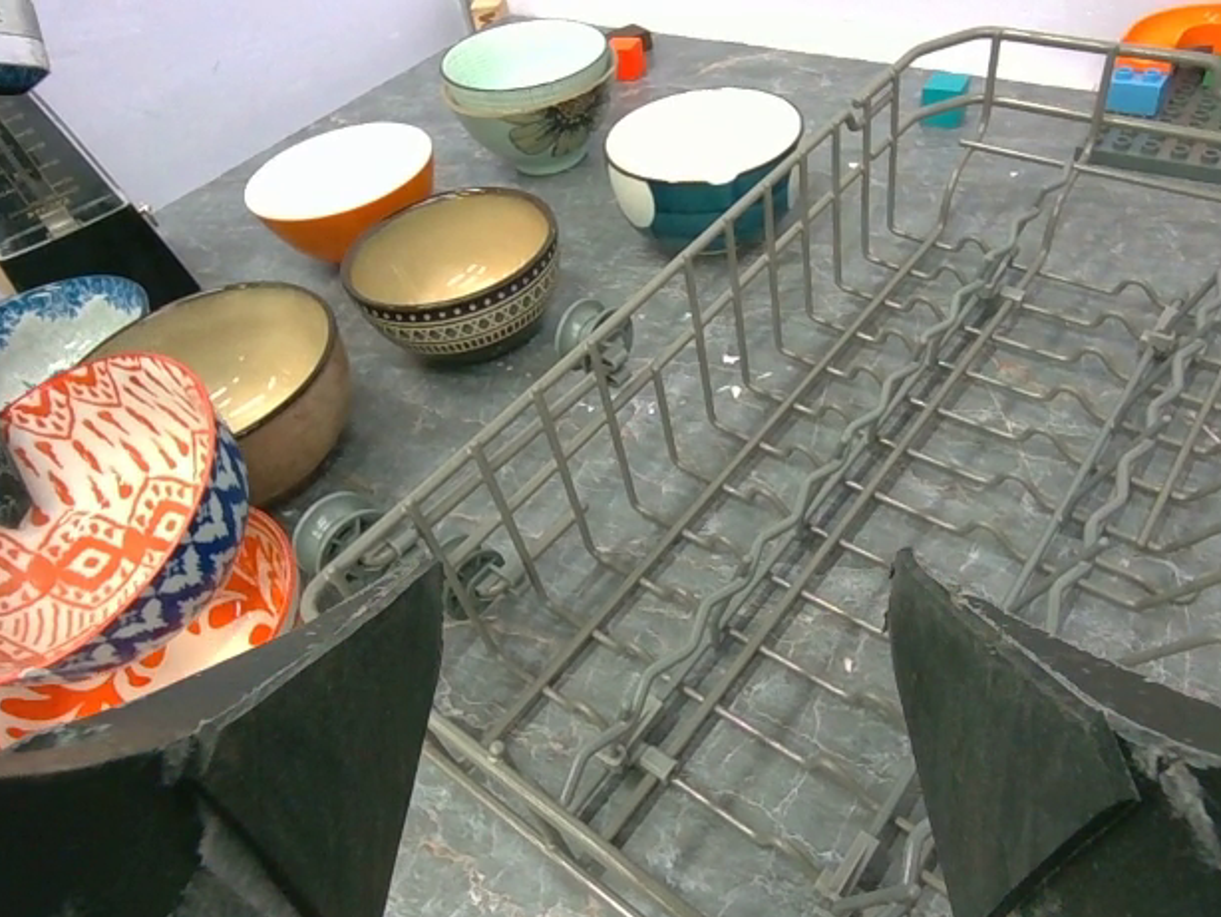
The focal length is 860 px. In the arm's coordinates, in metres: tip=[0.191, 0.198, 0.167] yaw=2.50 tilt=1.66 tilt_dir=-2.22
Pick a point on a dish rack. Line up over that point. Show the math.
Dish rack: at (1015, 372)
Where the gripper would land: (741, 893)
Gap right in the image ≈ 0.141 m
Gap up in the image ≈ 0.224 m
Image right, in the arm's axes = (cos(yaw), sin(yaw)) = (cos(2.50), sin(2.50)) = (-0.801, 0.598)
Image up, in the arm's axes = (-sin(yaw), cos(yaw)) = (-0.598, -0.801)
Move = gap right × image right + gap up × image up = 0.141 × (-0.801, 0.598) + 0.224 × (-0.598, -0.801) = (-0.247, -0.095) m
Goal = tip + move = (0.191, 0.198) + (-0.247, -0.095) = (-0.056, 0.103) m
Length of the move = √((-0.247)² + (-0.095)²) = 0.265 m
Lined up already (within 0.02 m)? 0.265 ≥ 0.02, so no
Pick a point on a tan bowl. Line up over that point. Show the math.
Tan bowl: at (247, 333)
Where the gripper would land: (741, 893)
Gap right in the image ≈ -0.233 m
Gap up in the image ≈ 0.264 m
Image right, in the arm's axes = (cos(yaw), sin(yaw)) = (cos(2.50), sin(2.50)) = (-0.801, 0.598)
Image up, in the arm's axes = (-sin(yaw), cos(yaw)) = (-0.598, -0.801)
Move = gap right × image right + gap up × image up = -0.233 × (-0.801, 0.598) + 0.264 × (-0.598, -0.801) = (0.029, -0.351) m
Goal = tip + move = (0.191, 0.198) + (0.029, -0.351) = (0.220, -0.153) m
Length of the move = √(0.029² + (-0.351)²) = 0.352 m
Lined up already (within 0.02 m)? 0.352 ≥ 0.02, so no
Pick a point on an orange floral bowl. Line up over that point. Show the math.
Orange floral bowl: at (42, 601)
Where the gripper would land: (741, 893)
Gap right in the image ≈ -0.228 m
Gap up in the image ≈ 0.079 m
Image right, in the arm's axes = (cos(yaw), sin(yaw)) = (cos(2.50), sin(2.50)) = (-0.801, 0.598)
Image up, in the arm's axes = (-sin(yaw), cos(yaw)) = (-0.598, -0.801)
Move = gap right × image right + gap up × image up = -0.228 × (-0.801, 0.598) + 0.079 × (-0.598, -0.801) = (0.135, -0.200) m
Goal = tip + move = (0.191, 0.198) + (0.135, -0.200) = (0.326, -0.002) m
Length of the move = √(0.135² + (-0.200)²) = 0.241 m
Lined up already (within 0.02 m)? 0.241 ≥ 0.02, so no
